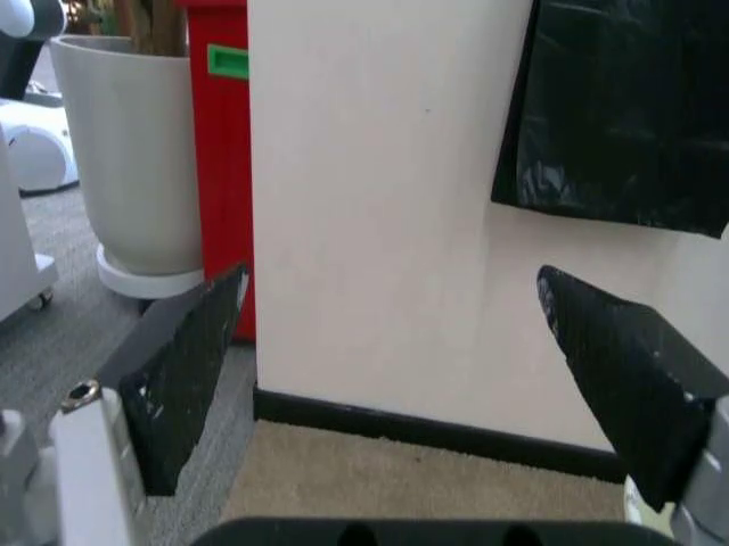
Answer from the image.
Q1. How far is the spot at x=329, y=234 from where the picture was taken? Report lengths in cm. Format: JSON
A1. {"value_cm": 63.4}

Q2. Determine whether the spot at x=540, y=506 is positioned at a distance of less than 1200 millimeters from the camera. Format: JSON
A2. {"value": true}

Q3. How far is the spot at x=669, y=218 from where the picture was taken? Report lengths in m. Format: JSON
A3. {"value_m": 0.520}

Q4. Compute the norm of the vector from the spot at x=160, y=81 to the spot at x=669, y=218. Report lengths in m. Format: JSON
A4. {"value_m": 0.924}

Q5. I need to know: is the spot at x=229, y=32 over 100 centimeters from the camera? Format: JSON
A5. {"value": false}

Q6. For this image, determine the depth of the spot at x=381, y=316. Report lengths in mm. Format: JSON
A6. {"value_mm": 677}

